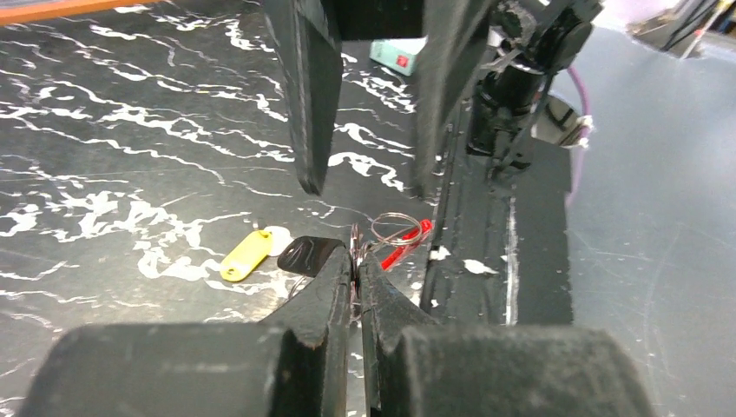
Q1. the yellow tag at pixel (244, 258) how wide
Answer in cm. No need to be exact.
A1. Maybe 2 centimetres.

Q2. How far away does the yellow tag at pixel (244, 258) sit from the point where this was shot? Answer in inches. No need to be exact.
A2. That's 12 inches.

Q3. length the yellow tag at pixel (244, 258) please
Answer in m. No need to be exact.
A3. Maybe 0.05 metres.

